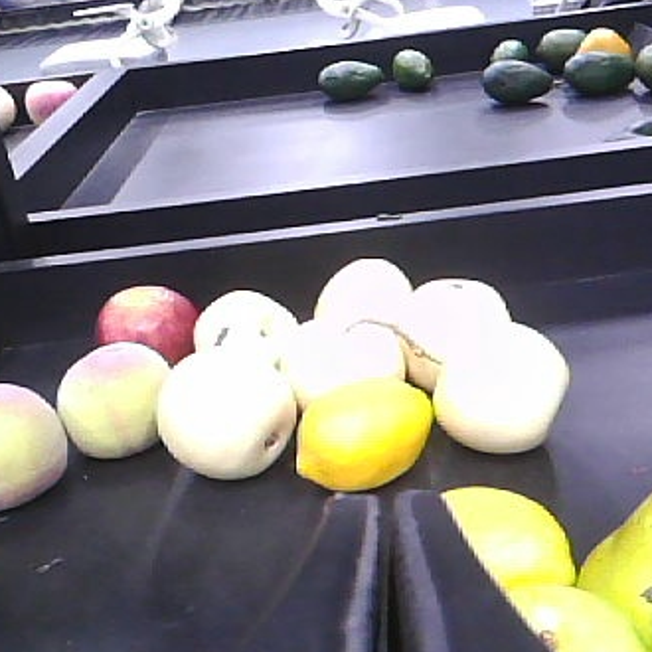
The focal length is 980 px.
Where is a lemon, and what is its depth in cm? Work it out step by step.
Location: (364, 431)
Edge pixels: (297, 434), (427, 434)
Size in pixels = 427 - 297 = 130 px
Real size ≈ 7.9 cm
Distance = focal length * real size / size in pixels = 980 * 7.9 / 130 = 59.6 cm
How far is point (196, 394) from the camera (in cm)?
59.7
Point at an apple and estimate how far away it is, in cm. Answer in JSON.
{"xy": [2, 437], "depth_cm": 60.4}
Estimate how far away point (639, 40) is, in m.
1.507
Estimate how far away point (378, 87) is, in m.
1.570
